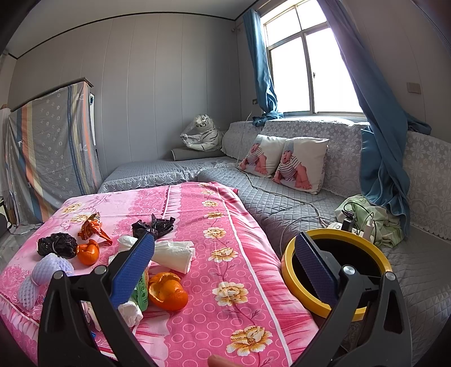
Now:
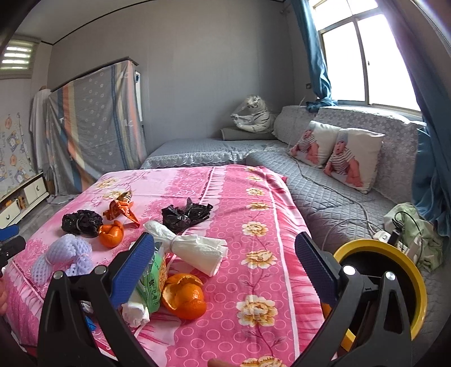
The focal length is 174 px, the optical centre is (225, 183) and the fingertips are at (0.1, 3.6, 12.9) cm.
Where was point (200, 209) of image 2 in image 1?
[164, 222]
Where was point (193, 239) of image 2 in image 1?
[165, 243]
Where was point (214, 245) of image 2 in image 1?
[183, 246]
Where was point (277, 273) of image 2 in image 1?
[240, 263]
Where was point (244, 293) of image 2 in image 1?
[216, 282]
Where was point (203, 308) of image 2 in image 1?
[185, 298]
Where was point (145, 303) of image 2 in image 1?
[136, 302]
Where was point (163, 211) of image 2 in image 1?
[133, 226]
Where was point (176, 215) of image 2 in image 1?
[145, 228]
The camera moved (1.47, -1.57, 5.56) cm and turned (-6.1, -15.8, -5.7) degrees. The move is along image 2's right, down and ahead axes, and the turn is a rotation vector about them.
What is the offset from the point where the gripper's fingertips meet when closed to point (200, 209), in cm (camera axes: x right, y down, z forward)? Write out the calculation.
Match in image 1: (164, 222)
Lens distortion: too large to triangulate
Estimated depth ≈ 37.0 cm
Right of the camera = (x - centre x) · depth / focal length = (200 - 225) · 37.0 / 174 = -5.3 cm
Down from the camera = (y - centre y) · depth / focal length = (209 - 183) · 37.0 / 174 = 5.5 cm
From the fingertips = (right, down, depth) - fingertips = (-5.3, 5.5, 37.0) - (0.1, 3.6, 12.9) = (-5.4, 1.9, 24.1) cm
Between the fingers? no
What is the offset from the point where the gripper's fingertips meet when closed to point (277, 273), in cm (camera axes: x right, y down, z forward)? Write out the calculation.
Match in image 1: (240, 263)
Lens distortion: too large to triangulate
Estimated depth ≈ 21.7 cm
Right of the camera ≈ 7.5 cm
Down from the camera ≈ 13.0 cm
From the fingertips = (right, down, depth) - fingertips = (7.5, 13.0, 21.7) - (0.1, 3.6, 12.9) = (7.4, 9.4, 8.8) cm
Between the fingers? no
